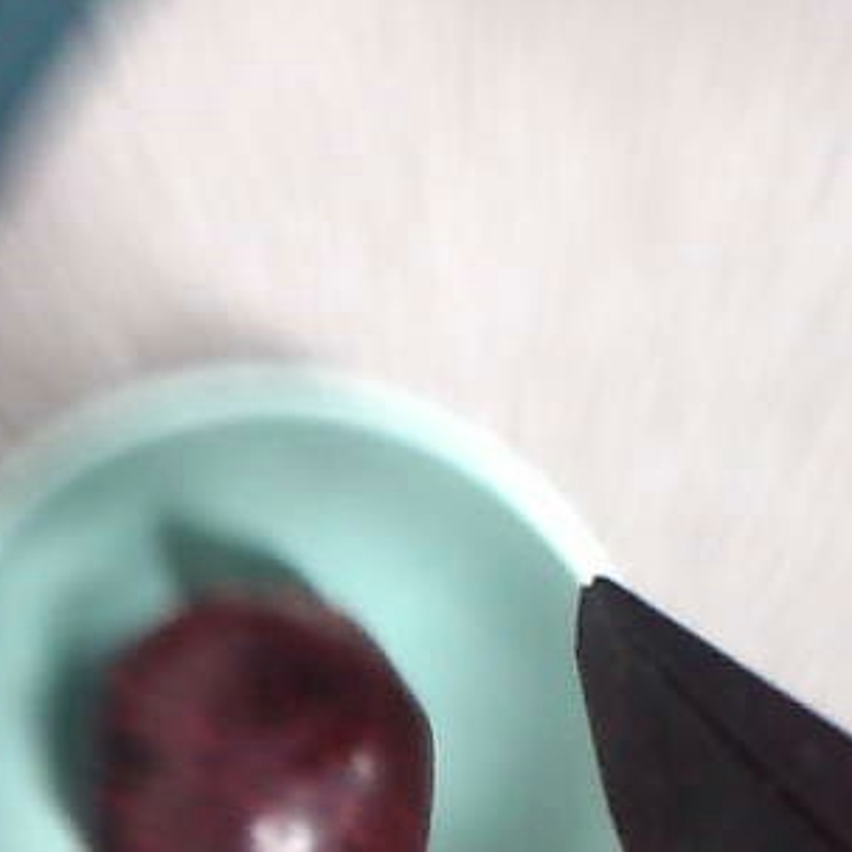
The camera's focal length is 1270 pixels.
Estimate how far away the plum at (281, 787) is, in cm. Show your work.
Actual size ≈ 5.2 cm
Endpoints: (100, 773), (431, 799)
Apparent size = sqrt((431 - 100)^2 + (799 - 773)^2) = 332 px
Depth = focal length * actual size / apparent size = 1270 * 5.2 / 332 = 19.9 cm
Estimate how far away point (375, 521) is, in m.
0.233
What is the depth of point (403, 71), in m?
0.276
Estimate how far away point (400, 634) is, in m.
0.242
